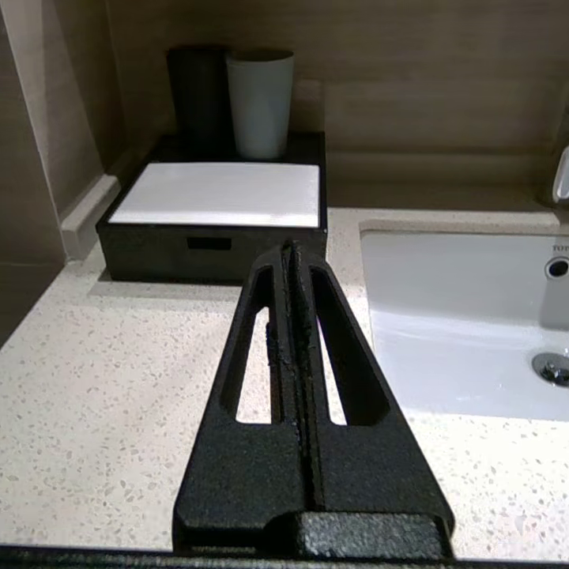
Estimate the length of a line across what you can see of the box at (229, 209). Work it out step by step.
True size ~ 21.1 cm
Endpoints: (105, 213), (326, 206)
Apparent size = sqrt((326 - 105)**2 + (213 - 206)**2) = 221 px
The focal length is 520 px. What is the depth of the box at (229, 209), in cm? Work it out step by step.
Depth = focal length * true size / apparent size = 520 * 21.1 / 221 = 49.6 cm
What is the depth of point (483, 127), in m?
0.64
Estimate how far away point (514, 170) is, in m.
0.66
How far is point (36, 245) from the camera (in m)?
0.54
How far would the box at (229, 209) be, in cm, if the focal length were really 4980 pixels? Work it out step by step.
Depth = focal length * true size / apparent size = 4980 * 21.1 / 221 = 475.5 cm
